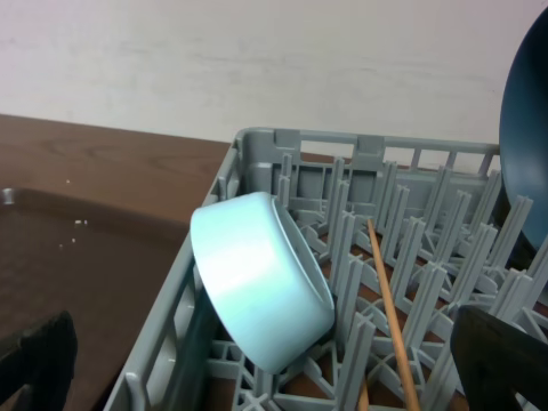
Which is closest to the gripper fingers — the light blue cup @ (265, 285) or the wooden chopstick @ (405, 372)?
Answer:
light blue cup
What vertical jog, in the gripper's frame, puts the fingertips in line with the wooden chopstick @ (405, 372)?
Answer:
down 13.8 cm
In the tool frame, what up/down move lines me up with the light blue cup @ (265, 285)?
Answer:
down 5.0 cm
